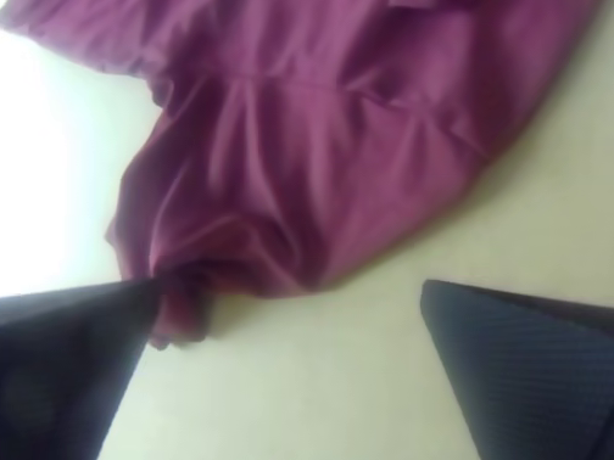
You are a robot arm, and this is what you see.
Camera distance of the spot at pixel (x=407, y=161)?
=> The spot at pixel (x=407, y=161) sits about 18.1 centimetres away.
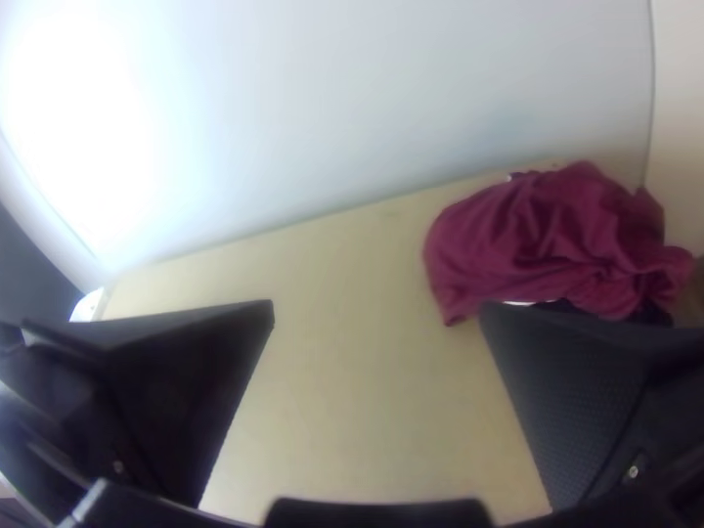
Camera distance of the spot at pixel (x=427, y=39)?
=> The spot at pixel (x=427, y=39) sits about 45.3 centimetres away.
